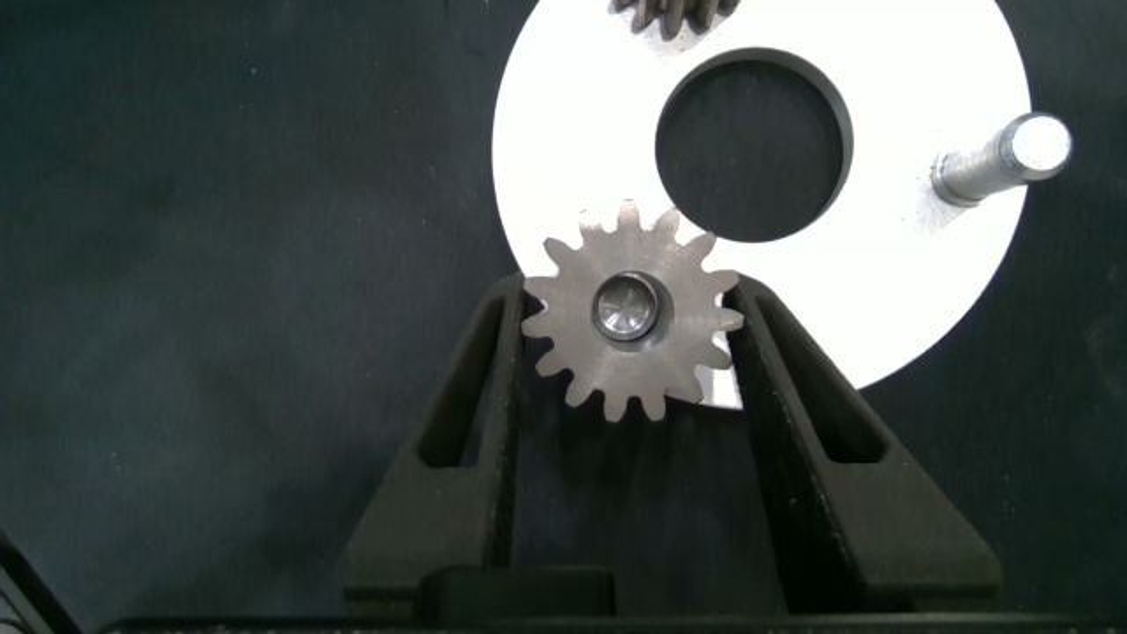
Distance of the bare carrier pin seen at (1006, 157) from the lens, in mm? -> 120 millimeters
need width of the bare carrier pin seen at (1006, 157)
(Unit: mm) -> 12 millimeters
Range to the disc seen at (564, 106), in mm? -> 152 millimeters
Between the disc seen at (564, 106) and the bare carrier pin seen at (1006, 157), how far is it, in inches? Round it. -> 4 inches
